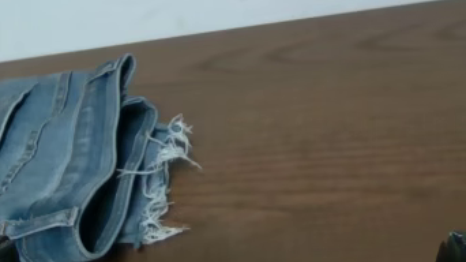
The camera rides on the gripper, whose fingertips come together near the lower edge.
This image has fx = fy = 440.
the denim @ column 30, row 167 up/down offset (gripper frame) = 11.4 centimeters down.
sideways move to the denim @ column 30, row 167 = 14.7 centimeters to the left.
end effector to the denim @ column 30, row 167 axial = 19.9 centimeters.
